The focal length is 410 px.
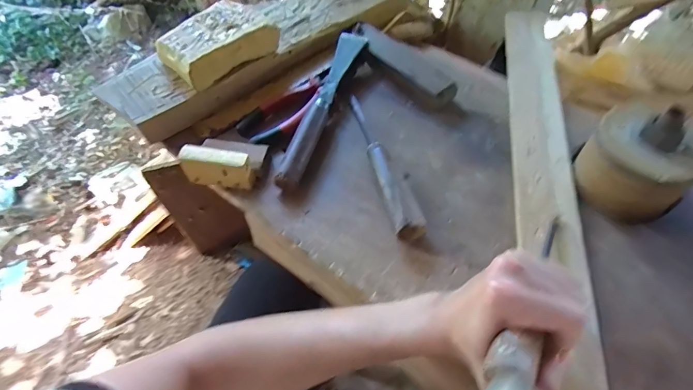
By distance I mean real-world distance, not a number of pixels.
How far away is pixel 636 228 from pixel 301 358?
358 millimetres

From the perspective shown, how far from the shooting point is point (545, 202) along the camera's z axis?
439mm

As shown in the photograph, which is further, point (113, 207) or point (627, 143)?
point (113, 207)

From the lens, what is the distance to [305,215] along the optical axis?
45.6 cm

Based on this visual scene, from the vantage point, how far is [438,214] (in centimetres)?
44.3

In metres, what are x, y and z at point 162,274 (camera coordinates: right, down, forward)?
(-0.615, 0.265, 1.353)

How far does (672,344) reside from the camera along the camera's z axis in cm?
36.1

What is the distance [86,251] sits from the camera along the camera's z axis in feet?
5.974

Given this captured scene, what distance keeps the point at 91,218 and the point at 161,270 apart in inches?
41.97

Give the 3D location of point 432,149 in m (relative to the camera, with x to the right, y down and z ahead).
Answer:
(0.106, -0.056, 0.501)

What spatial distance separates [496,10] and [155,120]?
617mm

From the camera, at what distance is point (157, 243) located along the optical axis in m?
1.477

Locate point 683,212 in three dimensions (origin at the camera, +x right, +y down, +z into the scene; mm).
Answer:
(349, 18, 420)

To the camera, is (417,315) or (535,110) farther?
(535,110)

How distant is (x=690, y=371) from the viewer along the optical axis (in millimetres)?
348

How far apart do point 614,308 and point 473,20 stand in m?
0.607

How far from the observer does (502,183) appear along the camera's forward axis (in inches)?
18.22

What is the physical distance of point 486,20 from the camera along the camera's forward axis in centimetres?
77.3

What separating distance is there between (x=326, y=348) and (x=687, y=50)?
8.047 feet

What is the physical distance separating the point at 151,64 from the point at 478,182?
0.461m

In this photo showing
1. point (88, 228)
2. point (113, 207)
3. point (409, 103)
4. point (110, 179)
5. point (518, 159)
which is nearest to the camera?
point (518, 159)

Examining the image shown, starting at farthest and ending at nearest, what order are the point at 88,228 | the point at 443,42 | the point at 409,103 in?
the point at 88,228 → the point at 443,42 → the point at 409,103

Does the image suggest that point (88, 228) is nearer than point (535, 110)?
No
